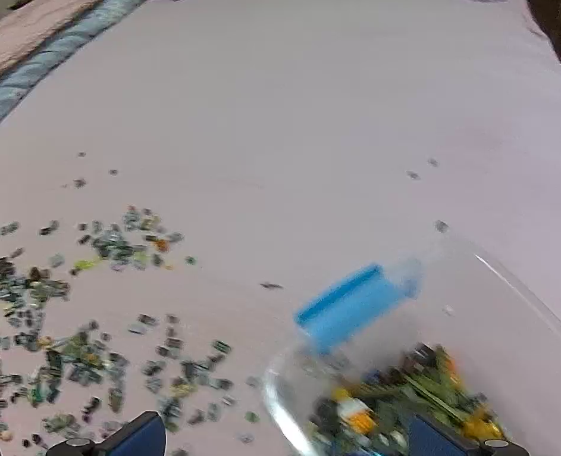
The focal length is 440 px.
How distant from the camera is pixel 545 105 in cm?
72.5

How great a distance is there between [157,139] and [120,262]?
26.0 cm

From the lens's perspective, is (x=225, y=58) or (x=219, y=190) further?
(x=225, y=58)

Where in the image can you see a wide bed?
(284, 106)

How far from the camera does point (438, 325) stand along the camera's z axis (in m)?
0.421

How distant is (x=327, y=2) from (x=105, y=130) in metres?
0.738

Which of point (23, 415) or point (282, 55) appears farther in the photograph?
point (282, 55)

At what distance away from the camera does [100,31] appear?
1.249 metres

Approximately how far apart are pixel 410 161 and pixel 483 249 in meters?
0.177

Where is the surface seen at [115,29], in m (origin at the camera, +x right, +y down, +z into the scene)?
(-0.512, -0.648, 1.238)

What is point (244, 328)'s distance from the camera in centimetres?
43.9

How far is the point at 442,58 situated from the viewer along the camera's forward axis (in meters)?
0.850

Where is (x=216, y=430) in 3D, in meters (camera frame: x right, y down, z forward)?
(-0.059, 0.179, 0.365)

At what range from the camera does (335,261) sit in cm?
49.0

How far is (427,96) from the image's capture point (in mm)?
733

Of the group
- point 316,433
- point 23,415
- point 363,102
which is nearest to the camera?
point 316,433

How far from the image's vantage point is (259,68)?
84.7cm

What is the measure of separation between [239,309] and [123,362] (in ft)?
0.440
